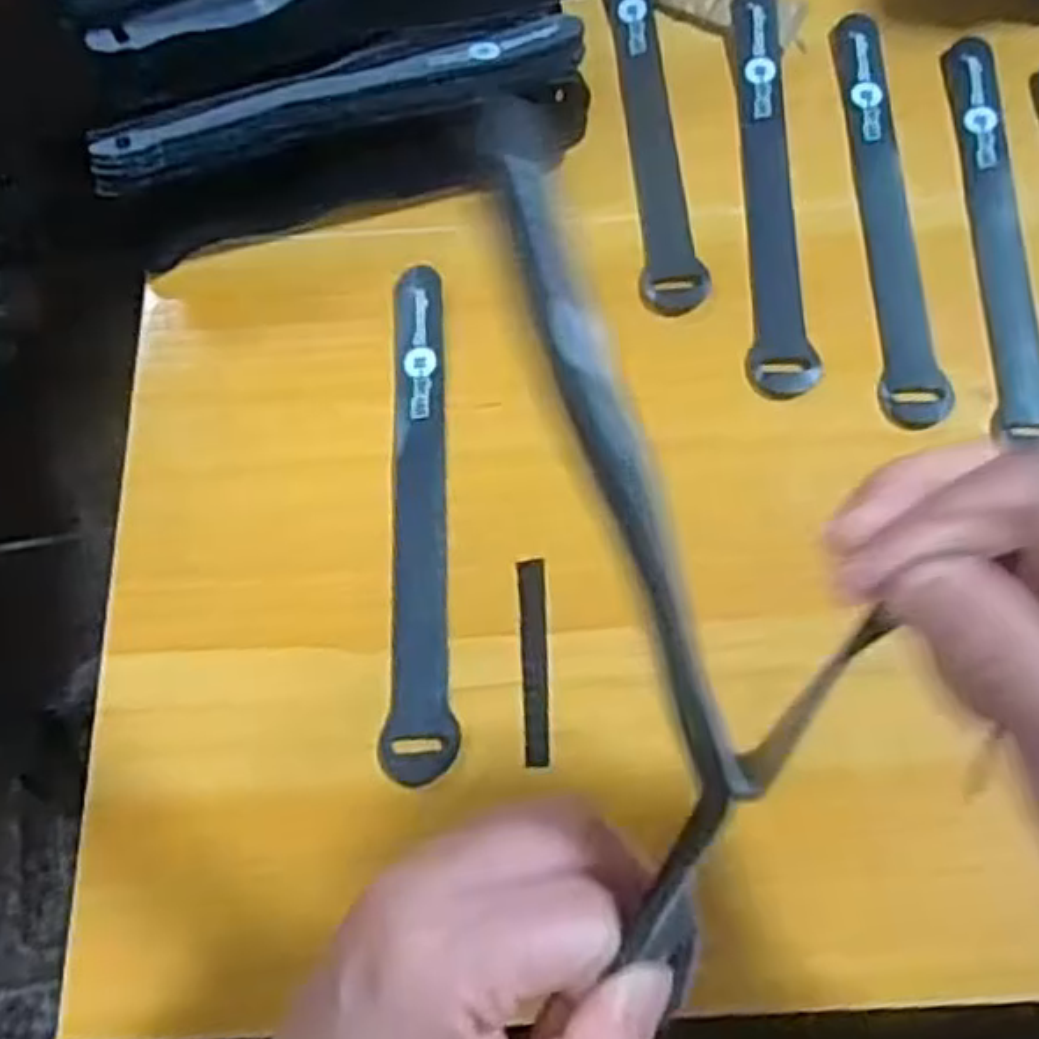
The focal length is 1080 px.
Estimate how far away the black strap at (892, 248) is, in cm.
45.7
